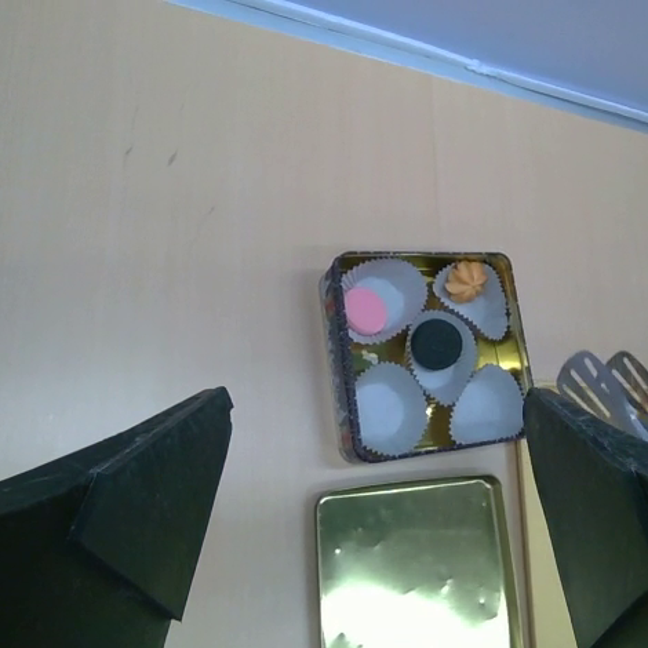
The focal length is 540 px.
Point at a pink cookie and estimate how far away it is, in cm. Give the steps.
Pixel: (364, 306)
Endpoints: (366, 288), (366, 335)
Size in the image = 335 - 288 = 47 px
True size ≈ 4.2 cm
Depth = focal length * true size / size in the image = 540 * 4.2 / 47 = 48.3 cm
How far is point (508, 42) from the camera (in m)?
0.59
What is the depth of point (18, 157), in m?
0.41
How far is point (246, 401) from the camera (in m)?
0.43
